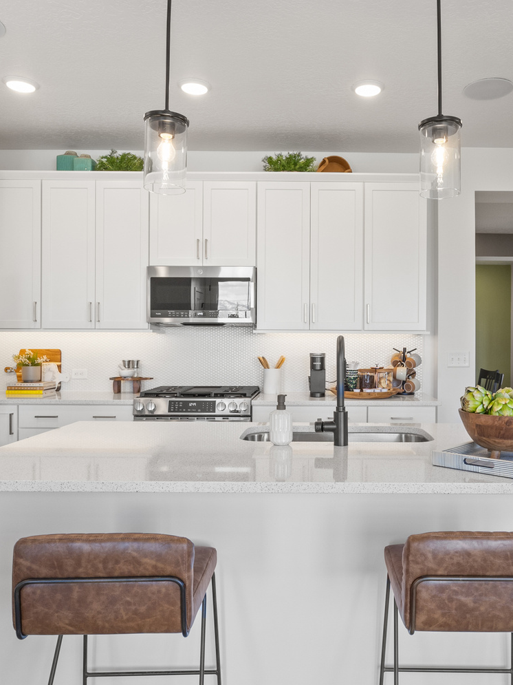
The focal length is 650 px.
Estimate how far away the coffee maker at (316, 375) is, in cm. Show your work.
Opposite edges: (317, 352), (316, 398)
True span ≈ 32.6 cm
Apparent span = √((317 − 316)² + (398 − 352)²) = 46 px
Distance = focal length × true span ÷ apparent span = 650 × 32.6 ÷ 46 = 460.7 cm
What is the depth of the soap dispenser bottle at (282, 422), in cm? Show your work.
Opposite edges: (280, 394), (280, 445)
True span ≈ 17.9 cm
Apparent span = 445 − 394 = 51 px
Distance = focal length × true span ÷ apparent span = 650 × 17.9 ÷ 51 = 228.1 cm
